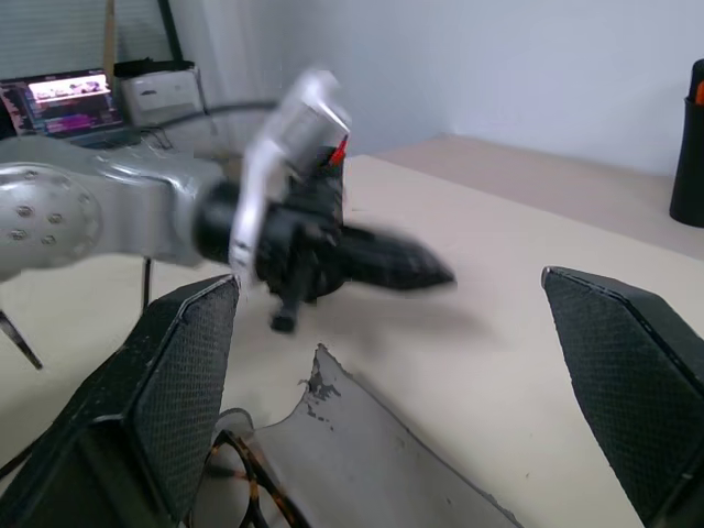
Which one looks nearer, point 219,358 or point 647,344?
point 647,344

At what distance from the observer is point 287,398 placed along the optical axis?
265 mm

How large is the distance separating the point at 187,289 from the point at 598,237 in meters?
0.42

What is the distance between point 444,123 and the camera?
81.0 centimetres

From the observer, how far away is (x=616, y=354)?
0.07 m

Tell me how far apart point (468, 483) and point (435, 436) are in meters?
0.03

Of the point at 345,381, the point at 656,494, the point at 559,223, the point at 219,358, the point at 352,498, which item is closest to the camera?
the point at 656,494

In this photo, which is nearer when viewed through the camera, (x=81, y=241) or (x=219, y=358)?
(x=219, y=358)

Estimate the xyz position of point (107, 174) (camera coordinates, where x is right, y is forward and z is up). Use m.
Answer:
(-0.125, 0.224, 0.046)

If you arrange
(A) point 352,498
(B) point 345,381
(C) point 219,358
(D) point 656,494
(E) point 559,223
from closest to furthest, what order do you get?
(D) point 656,494, (C) point 219,358, (A) point 352,498, (B) point 345,381, (E) point 559,223

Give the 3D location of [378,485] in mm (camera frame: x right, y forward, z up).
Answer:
(15, 208, -107)

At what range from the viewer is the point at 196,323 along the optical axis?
0.08 meters

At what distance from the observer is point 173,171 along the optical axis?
243 millimetres

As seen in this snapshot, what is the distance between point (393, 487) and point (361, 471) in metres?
0.02

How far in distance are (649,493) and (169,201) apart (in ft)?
0.78

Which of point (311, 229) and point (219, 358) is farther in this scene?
point (311, 229)

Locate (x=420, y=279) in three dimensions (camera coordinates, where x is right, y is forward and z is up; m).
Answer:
(0.041, 0.244, -0.009)

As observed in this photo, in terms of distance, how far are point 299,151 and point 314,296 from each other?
0.273 ft

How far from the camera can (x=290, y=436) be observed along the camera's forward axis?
0.24 metres

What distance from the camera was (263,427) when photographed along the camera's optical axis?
249mm

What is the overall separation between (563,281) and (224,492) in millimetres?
202

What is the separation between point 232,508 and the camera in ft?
0.70

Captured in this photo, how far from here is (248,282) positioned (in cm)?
25.2
